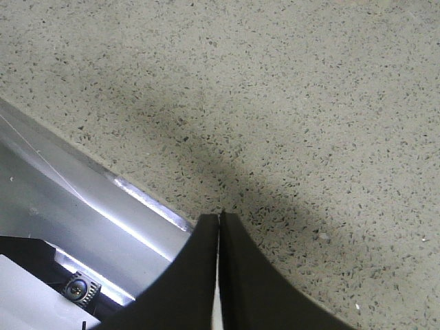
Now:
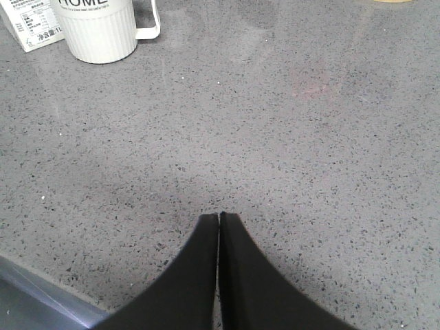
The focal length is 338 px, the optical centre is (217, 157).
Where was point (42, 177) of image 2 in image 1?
[54, 25]
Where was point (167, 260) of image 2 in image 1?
[188, 138]
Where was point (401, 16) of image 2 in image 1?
out of view
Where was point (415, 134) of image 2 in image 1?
out of view
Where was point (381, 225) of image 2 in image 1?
[424, 139]
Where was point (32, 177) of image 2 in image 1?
[43, 22]
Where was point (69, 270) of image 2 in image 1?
[81, 128]
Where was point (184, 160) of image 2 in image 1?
[217, 34]
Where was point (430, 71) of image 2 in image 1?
out of view
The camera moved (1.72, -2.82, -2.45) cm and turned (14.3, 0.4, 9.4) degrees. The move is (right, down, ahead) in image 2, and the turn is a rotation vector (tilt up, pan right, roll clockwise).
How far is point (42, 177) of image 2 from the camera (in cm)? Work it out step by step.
Same point in image 1: (54, 25)
Lens distortion: small
With the camera's turn undone = (54, 25) rotated by (-14.3, -0.4, -9.4) degrees = (48, 141)
Shift in y = 141 − 177 = -36 px
Pixels from centre = 141 − 157 = -16 px
Depth = (focal length × move down − pixels from centre × move ahead) ÷ shift = (338 × (-2.82) − (-16) × (-2.45)) ÷ (-36) = (-953.16 − 39.2) ÷ (-36) = -992.36 ÷ (-36) = 27.6 cm
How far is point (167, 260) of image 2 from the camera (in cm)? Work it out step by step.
Same point in image 1: (188, 138)
Lens distortion: small
With the camera's turn undone = (188, 138) rotated by (-14.3, -0.4, -9.4) degrees = (189, 228)
Shift in y = 228 − 260 = -32 px
Pixels from centre = 228 − 157 = 71 px
Depth = (focal length × move down − pixels from centre × move ahead) ÷ shift = (338 × (-2.82) − 71 × (-2.45)) ÷ (-32) = (-953.16 − (-173.95)) ÷ (-32) = -779.21 ÷ (-32) = 24.4 cm
